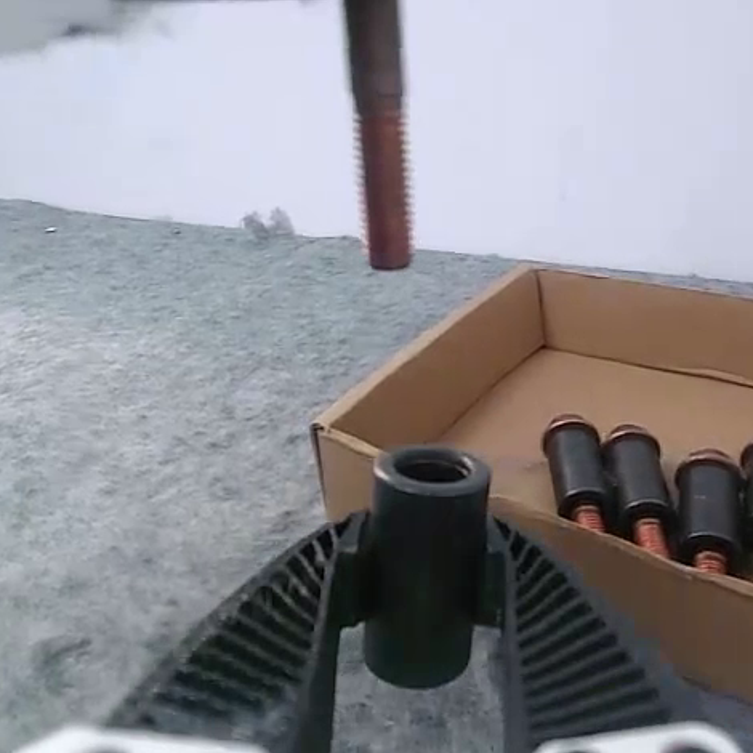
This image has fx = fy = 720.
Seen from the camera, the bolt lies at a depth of 4.6 inches.
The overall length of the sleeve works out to 1.6 inches.
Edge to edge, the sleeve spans 0.8 inches.
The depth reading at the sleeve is 4.3 inches.
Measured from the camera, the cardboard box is 12.0 inches away.
